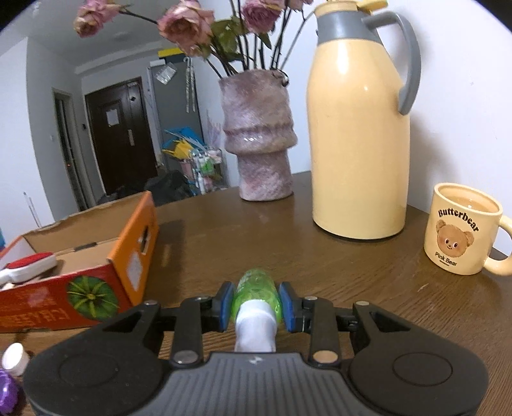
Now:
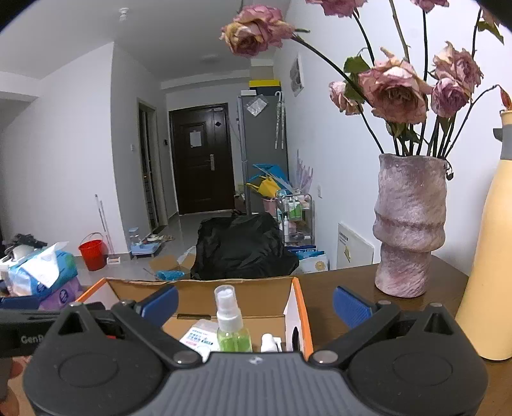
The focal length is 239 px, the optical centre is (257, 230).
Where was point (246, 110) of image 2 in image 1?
[156, 80]
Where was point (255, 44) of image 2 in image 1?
[93, 26]
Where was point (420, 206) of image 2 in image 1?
[252, 112]
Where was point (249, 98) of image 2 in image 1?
[158, 68]
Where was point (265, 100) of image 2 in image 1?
[174, 68]
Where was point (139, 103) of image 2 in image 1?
[54, 93]
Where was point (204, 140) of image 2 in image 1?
[121, 117]
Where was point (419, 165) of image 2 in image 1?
[245, 78]
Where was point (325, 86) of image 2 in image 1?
hidden
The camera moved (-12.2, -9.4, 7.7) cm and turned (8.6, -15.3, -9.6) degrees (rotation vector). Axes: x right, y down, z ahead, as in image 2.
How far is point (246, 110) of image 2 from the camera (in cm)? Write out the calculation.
Same point in image 1: (156, 80)
Lens distortion: too large to triangulate
Depth ≈ 258.9 cm
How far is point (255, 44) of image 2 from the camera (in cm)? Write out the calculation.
Same point in image 1: (93, 26)
Lens distortion: too large to triangulate
Depth ≈ 18.6 cm
